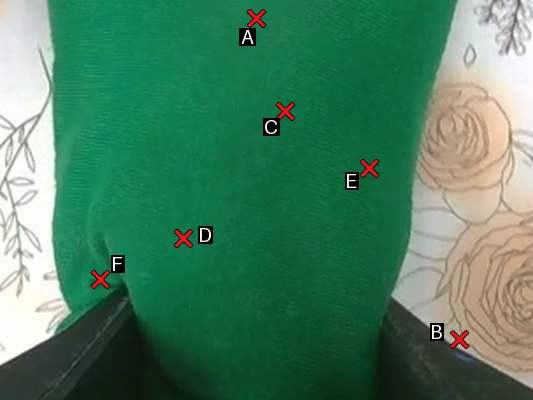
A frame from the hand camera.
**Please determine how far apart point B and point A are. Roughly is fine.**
0.10 m

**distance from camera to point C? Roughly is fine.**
0.11 m

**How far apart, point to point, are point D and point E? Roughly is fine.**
0.03 m

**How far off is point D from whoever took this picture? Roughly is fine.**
0.11 m

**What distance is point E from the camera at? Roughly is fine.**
0.11 m

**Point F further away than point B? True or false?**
false

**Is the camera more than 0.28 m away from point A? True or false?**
false

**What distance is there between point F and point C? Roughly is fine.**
0.05 m

